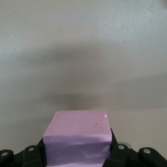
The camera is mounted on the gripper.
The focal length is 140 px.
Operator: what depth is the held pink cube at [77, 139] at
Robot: Estimated at 12cm.
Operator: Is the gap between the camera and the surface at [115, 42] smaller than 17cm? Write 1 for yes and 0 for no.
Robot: 0
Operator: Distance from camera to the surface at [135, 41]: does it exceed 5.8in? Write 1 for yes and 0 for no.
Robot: 1
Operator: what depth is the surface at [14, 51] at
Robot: Its depth is about 27cm.
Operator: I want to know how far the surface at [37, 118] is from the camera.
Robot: 31cm or so.
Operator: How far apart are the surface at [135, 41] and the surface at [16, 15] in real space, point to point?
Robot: My estimate is 22cm.
